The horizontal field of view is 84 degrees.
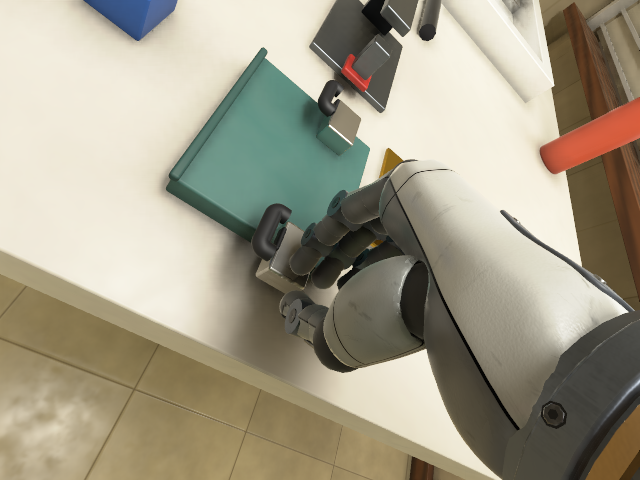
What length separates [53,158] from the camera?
0.184m

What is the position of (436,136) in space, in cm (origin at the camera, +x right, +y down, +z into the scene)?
(14.5, -12.9, 44.3)

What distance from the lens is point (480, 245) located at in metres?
0.087

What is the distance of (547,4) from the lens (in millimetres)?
1930

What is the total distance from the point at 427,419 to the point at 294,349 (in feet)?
0.427

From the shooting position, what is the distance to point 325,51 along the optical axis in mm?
348

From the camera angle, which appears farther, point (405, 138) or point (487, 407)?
point (405, 138)

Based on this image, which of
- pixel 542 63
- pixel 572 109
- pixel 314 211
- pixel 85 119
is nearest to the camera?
pixel 85 119

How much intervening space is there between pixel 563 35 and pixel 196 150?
101.09 inches

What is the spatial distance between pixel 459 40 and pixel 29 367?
109.6 cm

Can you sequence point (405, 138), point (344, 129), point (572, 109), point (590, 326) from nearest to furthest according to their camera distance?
point (590, 326)
point (344, 129)
point (405, 138)
point (572, 109)

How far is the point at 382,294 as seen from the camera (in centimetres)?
10.0

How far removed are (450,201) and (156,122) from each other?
0.642ft

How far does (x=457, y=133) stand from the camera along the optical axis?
0.482 metres

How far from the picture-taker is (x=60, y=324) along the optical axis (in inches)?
33.28

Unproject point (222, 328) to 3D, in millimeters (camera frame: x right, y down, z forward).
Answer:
(-56, 51, 206)

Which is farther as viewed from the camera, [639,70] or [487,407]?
[639,70]

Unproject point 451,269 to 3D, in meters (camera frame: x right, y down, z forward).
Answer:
(0.032, 0.007, 0.087)

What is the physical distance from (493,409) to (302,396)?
0.622 feet

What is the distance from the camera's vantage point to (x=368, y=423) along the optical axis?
0.250 meters

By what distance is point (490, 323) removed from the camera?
7.4 cm

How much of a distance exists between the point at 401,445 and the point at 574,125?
182.8 centimetres

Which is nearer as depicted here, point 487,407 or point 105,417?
point 487,407
